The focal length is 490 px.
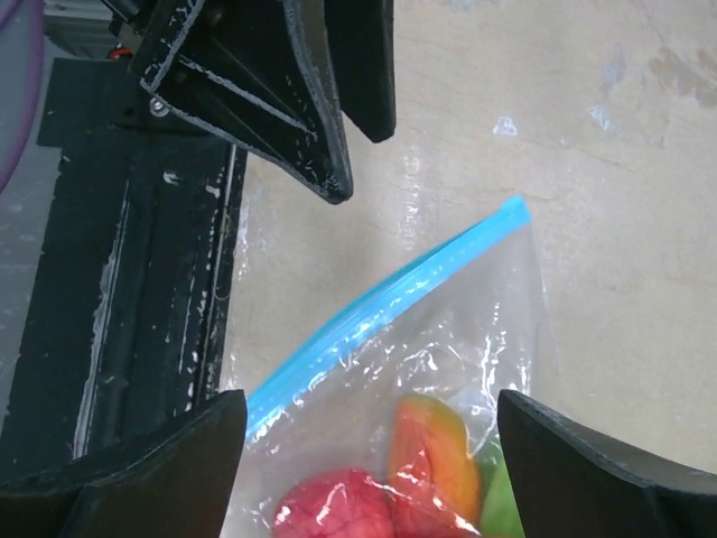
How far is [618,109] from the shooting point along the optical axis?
34.4cm

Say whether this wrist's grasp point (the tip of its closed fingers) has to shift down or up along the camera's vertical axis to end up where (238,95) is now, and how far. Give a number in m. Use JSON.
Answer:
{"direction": "up", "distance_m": 0.100}

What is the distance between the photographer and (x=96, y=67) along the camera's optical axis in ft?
1.136

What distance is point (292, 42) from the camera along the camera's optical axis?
147mm

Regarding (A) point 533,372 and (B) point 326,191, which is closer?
(B) point 326,191

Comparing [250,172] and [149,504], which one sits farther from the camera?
[250,172]

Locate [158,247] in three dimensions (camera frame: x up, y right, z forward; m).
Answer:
(0.014, -0.132, 0.326)

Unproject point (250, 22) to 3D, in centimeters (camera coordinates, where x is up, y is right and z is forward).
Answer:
(7.6, -3.3, 15.1)

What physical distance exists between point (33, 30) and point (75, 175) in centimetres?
11.5

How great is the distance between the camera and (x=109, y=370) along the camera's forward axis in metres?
0.311

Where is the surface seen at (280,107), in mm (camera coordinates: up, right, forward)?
(56, -27, 170)

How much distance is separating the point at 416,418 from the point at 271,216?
0.163 m

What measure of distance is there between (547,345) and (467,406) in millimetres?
66

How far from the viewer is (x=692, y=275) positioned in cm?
32.0

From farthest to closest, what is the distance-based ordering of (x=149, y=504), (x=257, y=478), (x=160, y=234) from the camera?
(x=160, y=234) > (x=257, y=478) > (x=149, y=504)

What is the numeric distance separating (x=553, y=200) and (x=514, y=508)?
0.200 m

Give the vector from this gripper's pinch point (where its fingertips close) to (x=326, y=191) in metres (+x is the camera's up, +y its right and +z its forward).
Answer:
(0.069, -0.016, 0.050)

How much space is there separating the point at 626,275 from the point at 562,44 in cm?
17.7

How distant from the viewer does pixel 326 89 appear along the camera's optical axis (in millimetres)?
162

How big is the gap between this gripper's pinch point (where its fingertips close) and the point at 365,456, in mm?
176

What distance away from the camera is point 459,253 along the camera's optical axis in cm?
24.3

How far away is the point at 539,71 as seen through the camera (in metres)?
0.351

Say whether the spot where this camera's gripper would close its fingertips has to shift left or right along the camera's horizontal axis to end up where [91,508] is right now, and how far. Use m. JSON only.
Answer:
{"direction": "left", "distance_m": 0.040}

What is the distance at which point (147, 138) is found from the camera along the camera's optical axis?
339 mm

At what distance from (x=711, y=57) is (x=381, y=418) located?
0.358 m

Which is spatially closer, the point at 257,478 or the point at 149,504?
the point at 149,504

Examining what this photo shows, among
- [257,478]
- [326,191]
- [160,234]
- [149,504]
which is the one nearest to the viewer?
[149,504]
